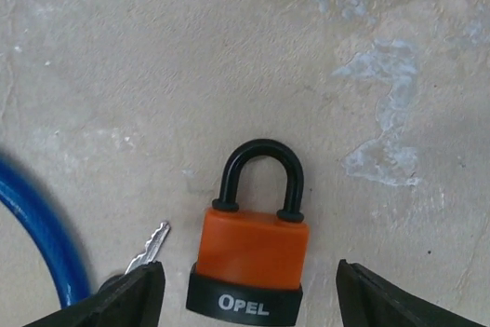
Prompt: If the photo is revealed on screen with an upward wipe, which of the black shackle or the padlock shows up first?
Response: The padlock

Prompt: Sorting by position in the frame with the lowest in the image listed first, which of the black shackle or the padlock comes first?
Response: The padlock

